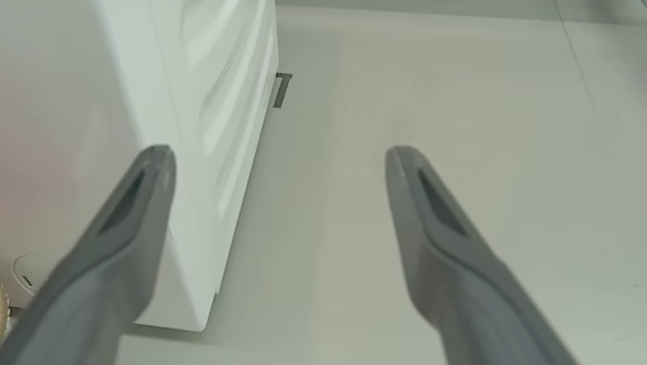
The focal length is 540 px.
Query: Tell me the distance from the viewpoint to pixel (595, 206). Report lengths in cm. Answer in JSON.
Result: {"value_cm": 68.3}
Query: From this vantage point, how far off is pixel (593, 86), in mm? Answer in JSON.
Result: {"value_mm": 848}
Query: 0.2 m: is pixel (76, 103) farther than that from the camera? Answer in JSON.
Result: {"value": true}
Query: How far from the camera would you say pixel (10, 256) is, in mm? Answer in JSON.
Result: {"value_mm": 445}
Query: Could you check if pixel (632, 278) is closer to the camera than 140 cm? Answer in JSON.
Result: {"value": true}
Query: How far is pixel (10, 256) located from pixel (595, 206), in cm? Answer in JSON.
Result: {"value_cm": 64.6}
